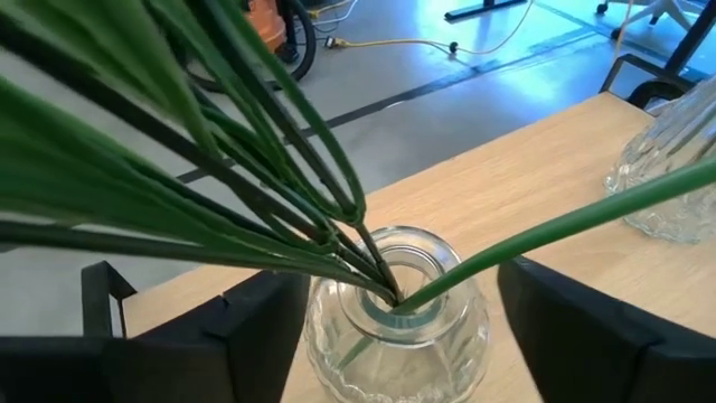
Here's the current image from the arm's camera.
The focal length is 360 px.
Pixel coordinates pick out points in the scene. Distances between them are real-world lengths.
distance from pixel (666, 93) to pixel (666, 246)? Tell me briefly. Close to 0.427 m.
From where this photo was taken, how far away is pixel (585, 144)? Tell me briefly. 0.274 m from the camera.
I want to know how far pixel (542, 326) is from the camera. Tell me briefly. It's about 0.082 m away.
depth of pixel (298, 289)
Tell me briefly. Close to 0.094 m.
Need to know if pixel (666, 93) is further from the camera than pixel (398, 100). No.
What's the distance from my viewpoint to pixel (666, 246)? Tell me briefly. Approximately 0.215 m.
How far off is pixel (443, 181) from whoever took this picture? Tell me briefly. Maybe 0.252 m.
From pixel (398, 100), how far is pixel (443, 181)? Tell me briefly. Best guess: 1.955 m.
